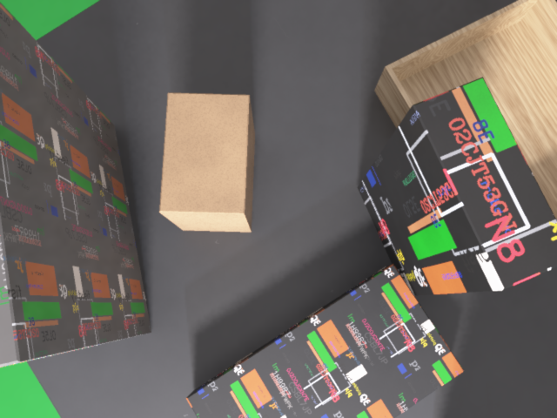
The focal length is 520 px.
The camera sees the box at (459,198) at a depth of 24.3 centimetres.
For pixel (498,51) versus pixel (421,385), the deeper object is pixel (498,51).
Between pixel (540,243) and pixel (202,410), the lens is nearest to pixel (540,243).
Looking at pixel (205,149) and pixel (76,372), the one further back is pixel (76,372).
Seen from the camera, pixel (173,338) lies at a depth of 41.0 centimetres.
